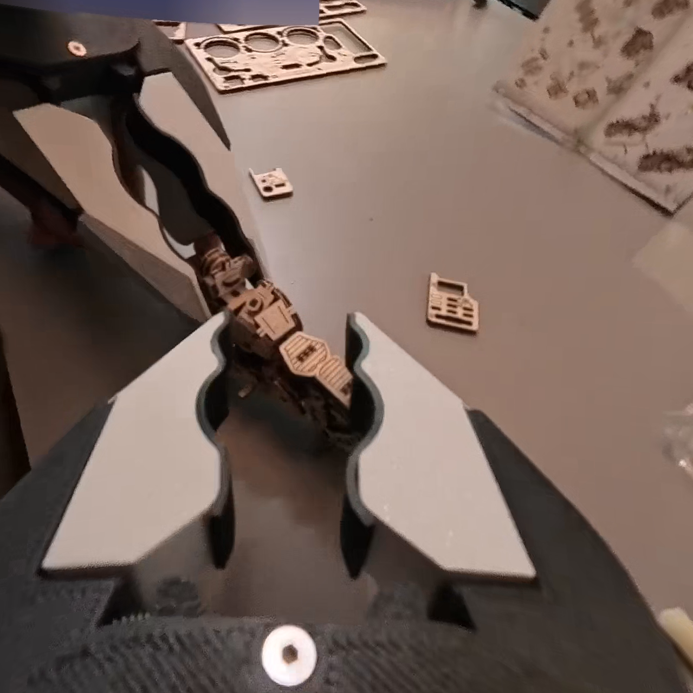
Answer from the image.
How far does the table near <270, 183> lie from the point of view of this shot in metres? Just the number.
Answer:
0.295
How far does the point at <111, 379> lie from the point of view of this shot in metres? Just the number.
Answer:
0.199
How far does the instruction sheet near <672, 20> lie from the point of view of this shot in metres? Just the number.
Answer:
0.332
